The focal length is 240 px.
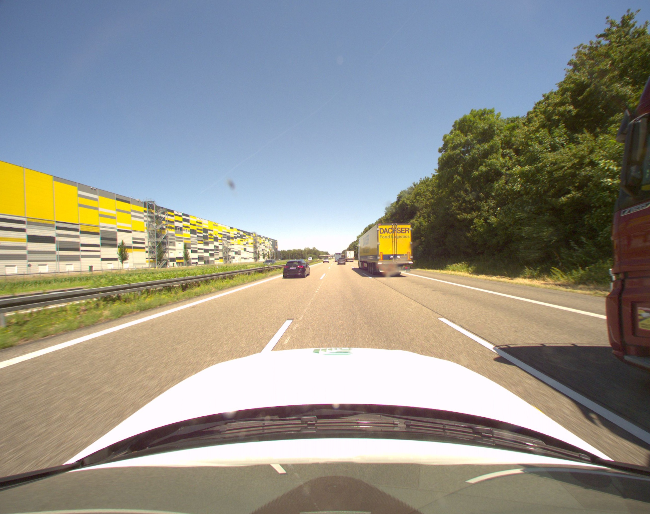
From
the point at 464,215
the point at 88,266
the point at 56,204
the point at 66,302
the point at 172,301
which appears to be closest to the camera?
the point at 66,302

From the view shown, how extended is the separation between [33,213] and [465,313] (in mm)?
102077

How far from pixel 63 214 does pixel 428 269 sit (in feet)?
333

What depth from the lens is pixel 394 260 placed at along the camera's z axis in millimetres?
16855

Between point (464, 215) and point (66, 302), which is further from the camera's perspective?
point (464, 215)

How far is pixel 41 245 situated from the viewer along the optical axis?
6618cm

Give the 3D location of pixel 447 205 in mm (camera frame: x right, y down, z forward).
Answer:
(12748, -5379, 26294)

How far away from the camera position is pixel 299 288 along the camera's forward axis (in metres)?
12.4

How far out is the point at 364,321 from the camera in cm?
583

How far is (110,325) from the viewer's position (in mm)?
5930

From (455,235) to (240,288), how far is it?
2420cm

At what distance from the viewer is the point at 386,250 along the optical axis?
1697cm

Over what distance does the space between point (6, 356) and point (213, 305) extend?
4.40 metres

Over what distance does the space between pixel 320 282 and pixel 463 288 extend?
26.2 feet

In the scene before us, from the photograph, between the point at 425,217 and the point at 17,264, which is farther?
the point at 17,264

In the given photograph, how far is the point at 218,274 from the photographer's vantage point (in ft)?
52.2

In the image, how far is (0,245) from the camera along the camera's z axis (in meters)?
58.1

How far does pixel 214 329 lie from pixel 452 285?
11.0 m

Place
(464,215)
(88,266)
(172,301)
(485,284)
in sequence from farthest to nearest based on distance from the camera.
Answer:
(88,266) → (464,215) → (485,284) → (172,301)

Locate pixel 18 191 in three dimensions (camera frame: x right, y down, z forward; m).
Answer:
(-79.43, -16.24, 62.05)

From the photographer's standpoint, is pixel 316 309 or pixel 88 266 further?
pixel 88 266

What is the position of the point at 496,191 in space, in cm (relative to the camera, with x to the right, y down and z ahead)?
(1595, -598, 2319)

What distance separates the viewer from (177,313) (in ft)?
23.5
